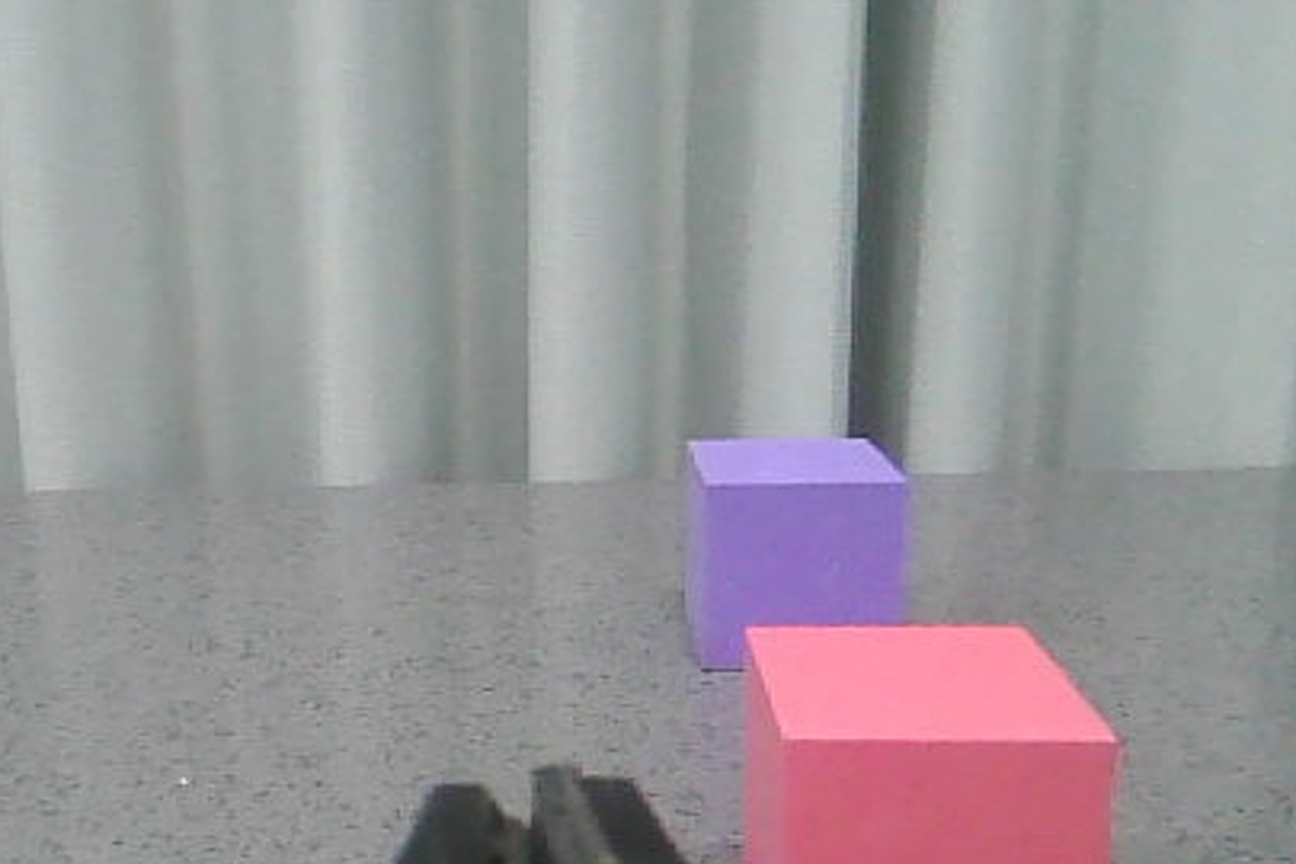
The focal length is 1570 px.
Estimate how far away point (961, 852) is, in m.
0.29
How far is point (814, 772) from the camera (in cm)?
28.6
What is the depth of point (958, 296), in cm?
70.8
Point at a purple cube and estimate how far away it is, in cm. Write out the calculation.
Location: (795, 520)
Edges: (686, 553), (904, 553)
Apparent size = 904 - 686 = 218 px
Real size: about 6.6 cm
Depth = focal length * real size / apparent size = 1570 * 6.6 / 218 = 47.5 cm
